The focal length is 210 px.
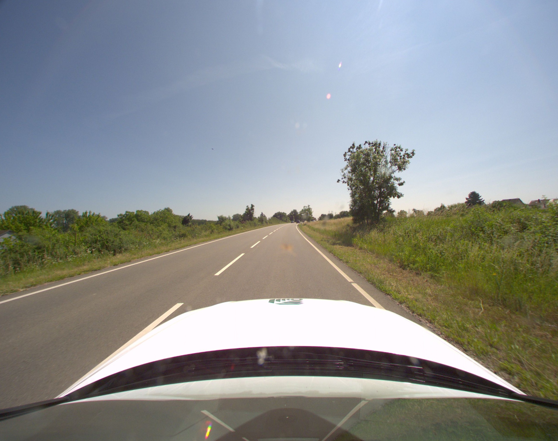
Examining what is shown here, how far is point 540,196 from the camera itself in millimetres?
6261

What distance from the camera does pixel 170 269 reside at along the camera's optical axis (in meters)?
6.63

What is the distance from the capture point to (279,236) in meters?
19.4

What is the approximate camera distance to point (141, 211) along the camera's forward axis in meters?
66.4

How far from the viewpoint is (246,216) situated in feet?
184

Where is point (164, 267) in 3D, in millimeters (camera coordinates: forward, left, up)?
(6957, 3960, -1573)

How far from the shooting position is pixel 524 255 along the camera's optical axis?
16.9 ft

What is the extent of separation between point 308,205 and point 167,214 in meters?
42.2

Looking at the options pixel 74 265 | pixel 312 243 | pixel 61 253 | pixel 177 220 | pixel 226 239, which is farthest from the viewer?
pixel 177 220

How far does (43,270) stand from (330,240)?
1381cm

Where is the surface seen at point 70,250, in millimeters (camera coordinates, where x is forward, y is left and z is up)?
(9208, 9389, -1353)

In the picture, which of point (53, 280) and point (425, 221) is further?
point (425, 221)

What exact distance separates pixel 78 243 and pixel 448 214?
18162 mm

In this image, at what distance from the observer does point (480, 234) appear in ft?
22.7

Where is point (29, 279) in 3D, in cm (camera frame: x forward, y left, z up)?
(578, 700, -165)

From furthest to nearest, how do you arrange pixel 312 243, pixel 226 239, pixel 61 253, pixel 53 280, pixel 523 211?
pixel 226 239 → pixel 312 243 → pixel 61 253 → pixel 523 211 → pixel 53 280

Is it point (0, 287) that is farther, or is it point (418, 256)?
point (418, 256)

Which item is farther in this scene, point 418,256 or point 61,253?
point 61,253

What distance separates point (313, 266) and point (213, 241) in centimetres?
1084

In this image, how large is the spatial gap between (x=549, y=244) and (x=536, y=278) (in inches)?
85.8

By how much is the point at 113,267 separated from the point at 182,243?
888cm

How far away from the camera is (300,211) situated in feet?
211

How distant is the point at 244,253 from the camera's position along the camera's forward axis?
9814 millimetres
